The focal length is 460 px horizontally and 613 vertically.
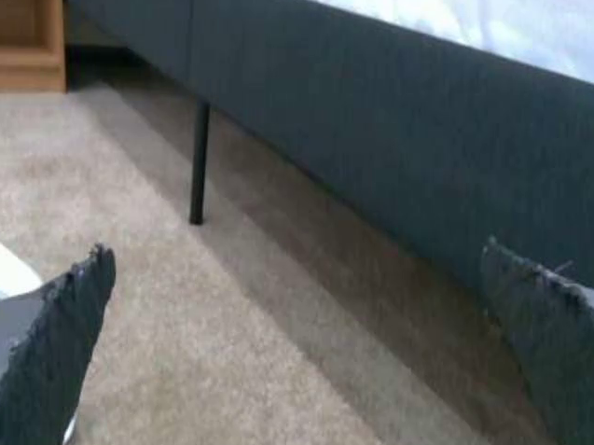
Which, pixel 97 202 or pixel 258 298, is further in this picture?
pixel 97 202

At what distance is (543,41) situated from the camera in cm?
35.7

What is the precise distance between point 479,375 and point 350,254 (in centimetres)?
28.2

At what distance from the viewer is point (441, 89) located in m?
0.42

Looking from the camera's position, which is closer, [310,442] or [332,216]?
[310,442]

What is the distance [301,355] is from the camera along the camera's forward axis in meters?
0.60

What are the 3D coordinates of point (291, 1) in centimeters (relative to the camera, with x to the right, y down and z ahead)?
(-0.8, -19.6, 55.7)

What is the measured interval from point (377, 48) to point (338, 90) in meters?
0.06

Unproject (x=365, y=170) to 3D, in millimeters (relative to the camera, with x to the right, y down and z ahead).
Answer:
(70, -41, 486)

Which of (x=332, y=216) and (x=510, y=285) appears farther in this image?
(x=332, y=216)

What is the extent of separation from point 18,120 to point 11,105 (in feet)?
0.33

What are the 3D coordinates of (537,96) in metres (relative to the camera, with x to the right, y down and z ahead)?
(0.180, -0.070, 0.362)

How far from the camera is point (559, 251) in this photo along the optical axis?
0.35 metres

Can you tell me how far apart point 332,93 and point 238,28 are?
0.647 feet

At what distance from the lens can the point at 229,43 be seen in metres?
0.66

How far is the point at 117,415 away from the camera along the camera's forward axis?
46.7cm

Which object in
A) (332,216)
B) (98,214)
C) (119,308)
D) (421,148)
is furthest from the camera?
(332,216)

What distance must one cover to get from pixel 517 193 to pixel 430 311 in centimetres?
39.5

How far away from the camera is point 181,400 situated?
50.0 centimetres

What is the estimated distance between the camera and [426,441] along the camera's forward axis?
52.4 cm

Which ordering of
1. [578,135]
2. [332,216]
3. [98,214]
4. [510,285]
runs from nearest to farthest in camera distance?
[510,285] < [578,135] < [98,214] < [332,216]

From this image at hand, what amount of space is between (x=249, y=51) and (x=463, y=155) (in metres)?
0.33

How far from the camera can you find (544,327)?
0.10m
